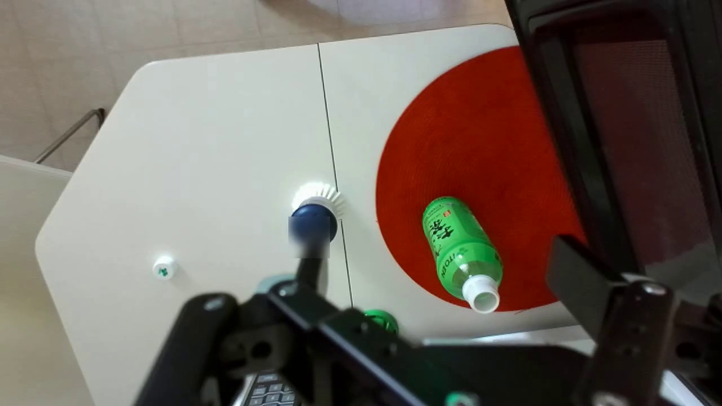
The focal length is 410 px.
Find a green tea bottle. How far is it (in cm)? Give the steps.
Position in the image: (467, 258)
Edges: (437, 269), (490, 241)
Apparent span = √((490 − 437)² + (269 − 241)²) = 60 px
Real span ≈ 6.1 cm
Depth = focal length × real span ÷ apparent span = 410 × 6.1 ÷ 60 = 41.7 cm
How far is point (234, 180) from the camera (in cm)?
55.5
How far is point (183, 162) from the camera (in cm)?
55.0
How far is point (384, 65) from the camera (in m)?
0.503
